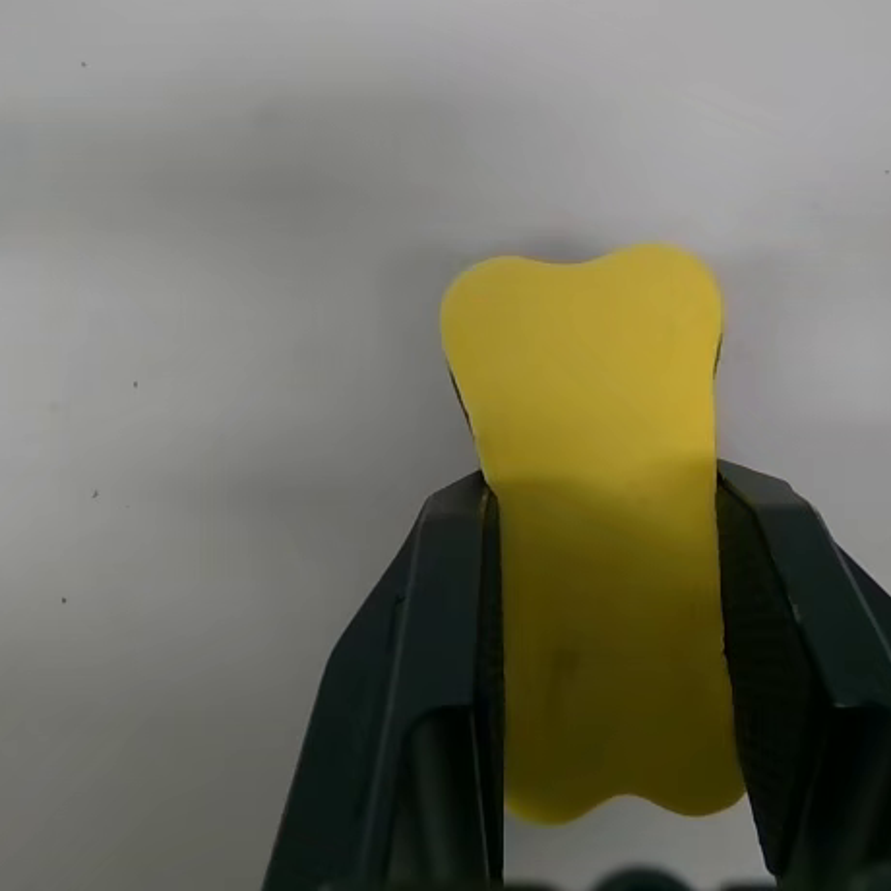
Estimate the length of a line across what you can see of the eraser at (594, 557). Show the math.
True span ~ 6.2 cm
Opposite edges: (579, 264), (608, 800)
Span in pixels = sqrt((608 - 579)**2 + (800 - 264)**2) = 537 px
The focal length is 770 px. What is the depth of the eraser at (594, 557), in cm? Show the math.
Depth = focal length * true span / span in pixels = 770 * 6.2 / 537 = 8.9 cm
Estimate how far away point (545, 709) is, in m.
0.085
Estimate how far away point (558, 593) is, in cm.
8.7
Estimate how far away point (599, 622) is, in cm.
8.6
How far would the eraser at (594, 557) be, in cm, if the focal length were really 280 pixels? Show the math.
Depth = focal length * true span / span in pixels = 280 * 6.2 / 537 = 3.2 cm
